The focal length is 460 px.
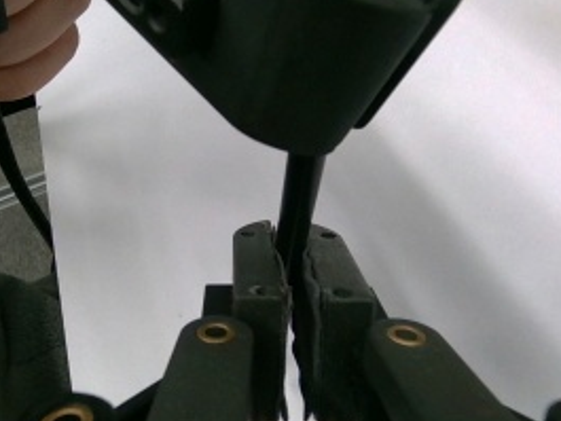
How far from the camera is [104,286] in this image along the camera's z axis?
185 millimetres

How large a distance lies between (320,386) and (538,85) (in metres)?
0.196

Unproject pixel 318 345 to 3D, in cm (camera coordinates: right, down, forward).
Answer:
(0.6, 2.2, 7.5)

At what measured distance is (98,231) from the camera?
0.203 m

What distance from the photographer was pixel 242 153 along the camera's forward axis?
0.717 feet

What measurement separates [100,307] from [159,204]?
54 mm

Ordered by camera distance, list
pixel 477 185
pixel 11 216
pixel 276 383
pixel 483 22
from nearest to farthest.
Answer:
pixel 276 383
pixel 477 185
pixel 483 22
pixel 11 216

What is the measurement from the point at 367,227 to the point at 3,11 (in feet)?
0.457

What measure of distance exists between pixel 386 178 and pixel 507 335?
0.245 ft

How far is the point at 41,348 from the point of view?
241 millimetres

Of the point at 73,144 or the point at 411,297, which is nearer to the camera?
the point at 411,297

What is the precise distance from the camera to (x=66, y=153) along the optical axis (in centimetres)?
23.8

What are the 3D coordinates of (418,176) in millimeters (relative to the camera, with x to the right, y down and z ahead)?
(56, -14, 196)

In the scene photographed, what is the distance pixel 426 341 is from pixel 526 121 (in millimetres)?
170

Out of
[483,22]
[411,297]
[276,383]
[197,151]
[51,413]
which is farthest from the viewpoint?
[483,22]

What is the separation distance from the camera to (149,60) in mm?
277

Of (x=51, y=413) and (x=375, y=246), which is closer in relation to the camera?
(x=51, y=413)

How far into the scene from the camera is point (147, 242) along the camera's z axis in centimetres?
19.6

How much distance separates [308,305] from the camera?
0.081 m

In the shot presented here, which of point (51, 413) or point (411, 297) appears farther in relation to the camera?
point (411, 297)

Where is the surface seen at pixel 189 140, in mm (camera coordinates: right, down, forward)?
(-46, -35, 230)

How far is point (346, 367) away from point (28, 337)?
0.230 meters

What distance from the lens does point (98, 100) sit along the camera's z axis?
261mm
